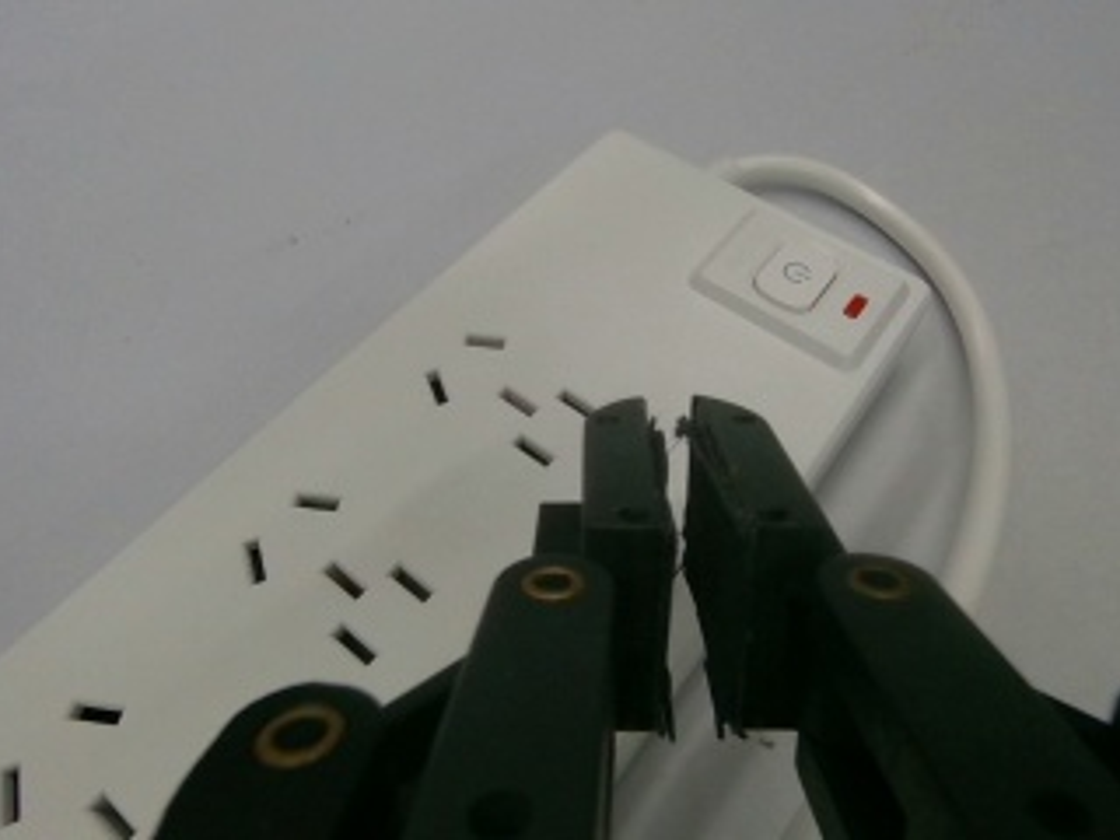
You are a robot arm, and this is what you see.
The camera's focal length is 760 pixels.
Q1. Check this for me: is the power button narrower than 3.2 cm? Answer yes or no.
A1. yes

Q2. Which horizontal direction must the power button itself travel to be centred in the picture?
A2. left

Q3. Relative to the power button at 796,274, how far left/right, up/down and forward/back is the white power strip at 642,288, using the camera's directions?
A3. left by 3 cm, down by 0 cm, forward by 0 cm

